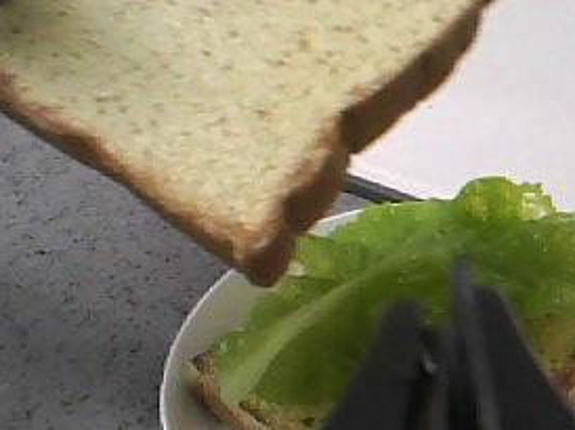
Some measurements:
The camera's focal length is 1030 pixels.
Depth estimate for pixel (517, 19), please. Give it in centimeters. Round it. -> ~63 centimeters
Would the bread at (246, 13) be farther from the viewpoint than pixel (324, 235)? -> nope
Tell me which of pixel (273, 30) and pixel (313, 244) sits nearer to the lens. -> pixel (273, 30)
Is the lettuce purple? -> No, it's green.
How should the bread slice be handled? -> Grip it gently so that the soft slice doesn't get squashed or torn.
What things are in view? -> A slice of bread, green lettuce on another piece of bread, a white plate, a speckled grey surface and dark gripper fingers.
